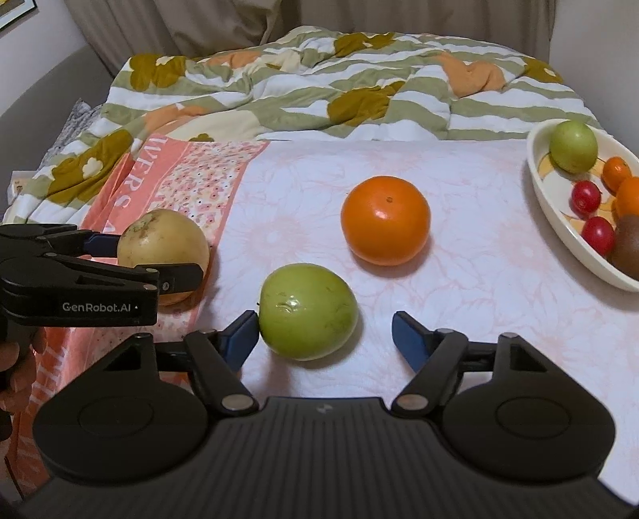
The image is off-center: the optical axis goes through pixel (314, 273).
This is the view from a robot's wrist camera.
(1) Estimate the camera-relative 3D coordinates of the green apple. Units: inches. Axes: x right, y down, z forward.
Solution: -0.3, 1.3, 5.7
